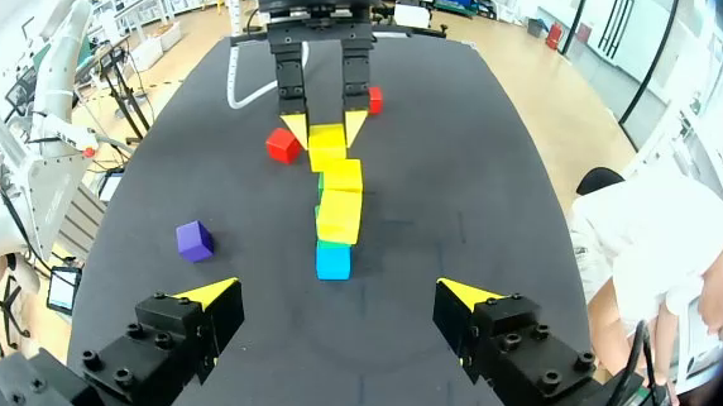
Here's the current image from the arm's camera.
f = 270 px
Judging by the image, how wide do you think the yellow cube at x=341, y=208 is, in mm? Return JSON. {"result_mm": 31}
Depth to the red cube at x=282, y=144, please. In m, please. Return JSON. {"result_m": 0.314}
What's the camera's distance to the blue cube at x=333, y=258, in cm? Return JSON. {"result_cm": 23.4}
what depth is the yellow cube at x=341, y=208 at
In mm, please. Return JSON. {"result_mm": 197}
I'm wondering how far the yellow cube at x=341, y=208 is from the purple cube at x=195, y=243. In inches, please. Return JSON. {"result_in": 6.2}
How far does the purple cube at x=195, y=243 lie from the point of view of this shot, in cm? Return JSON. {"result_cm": 23.3}
